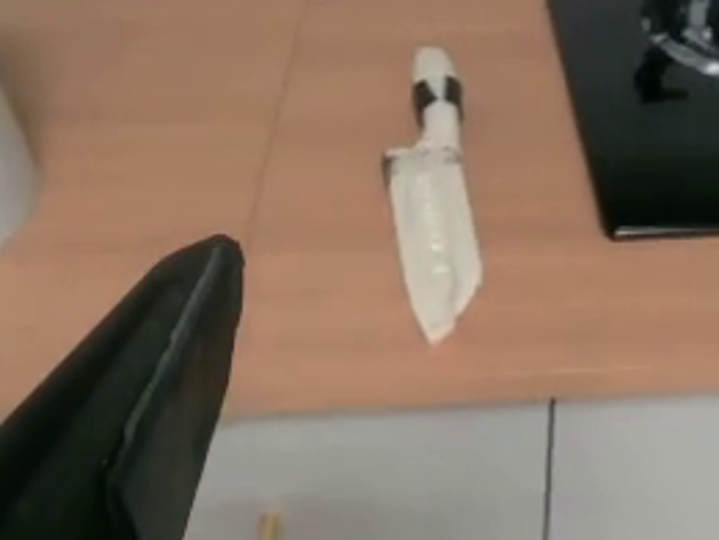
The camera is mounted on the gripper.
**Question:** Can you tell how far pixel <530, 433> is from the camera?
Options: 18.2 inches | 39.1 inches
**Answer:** 18.2 inches

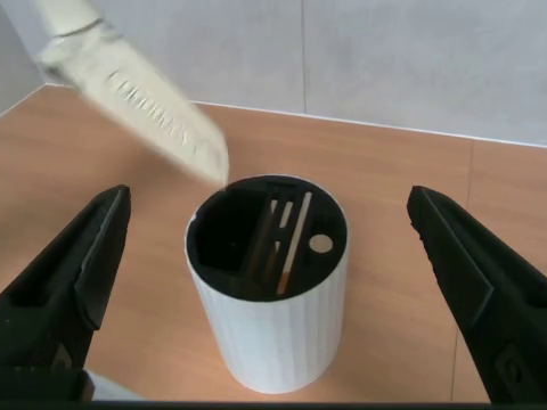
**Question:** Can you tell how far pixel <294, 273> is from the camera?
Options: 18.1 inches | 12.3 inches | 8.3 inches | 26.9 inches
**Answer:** 12.3 inches

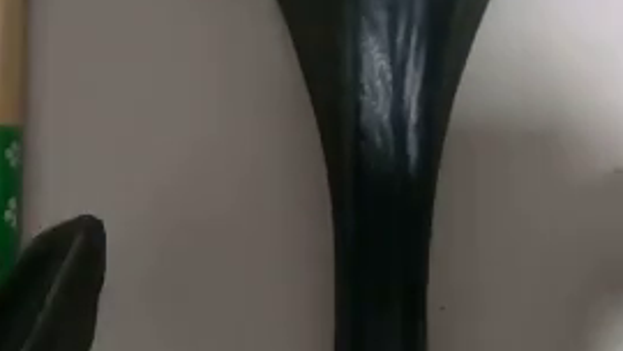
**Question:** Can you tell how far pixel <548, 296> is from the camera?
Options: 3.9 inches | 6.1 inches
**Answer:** 6.1 inches

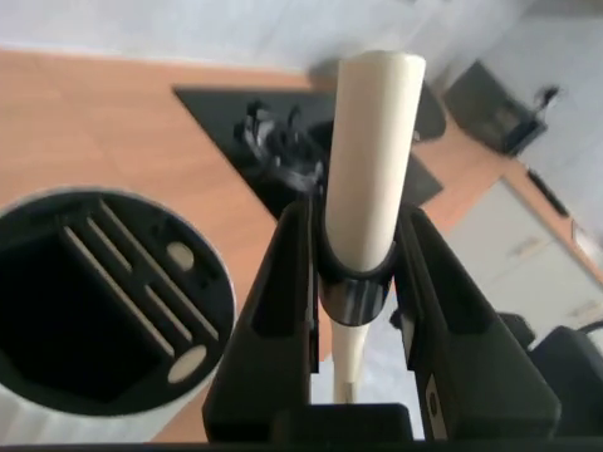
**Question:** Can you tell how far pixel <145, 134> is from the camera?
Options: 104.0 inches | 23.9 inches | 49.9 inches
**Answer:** 23.9 inches

